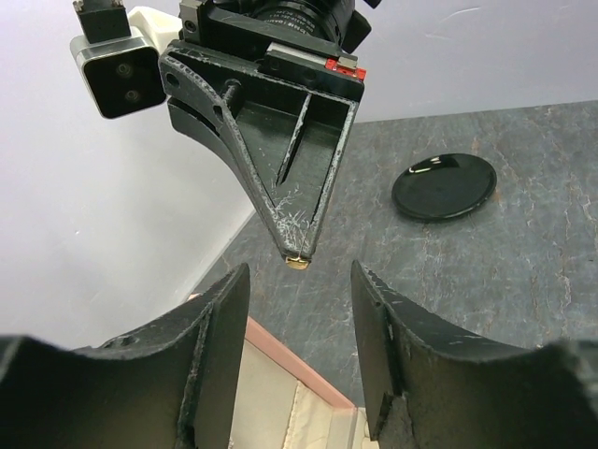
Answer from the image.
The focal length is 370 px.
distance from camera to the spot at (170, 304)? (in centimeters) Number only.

63.9

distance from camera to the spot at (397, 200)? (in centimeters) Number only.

56.7

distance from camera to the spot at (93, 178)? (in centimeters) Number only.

53.2

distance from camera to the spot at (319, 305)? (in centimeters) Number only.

50.2

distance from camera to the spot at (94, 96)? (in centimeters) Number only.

20.7

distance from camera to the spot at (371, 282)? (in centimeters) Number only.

11.5

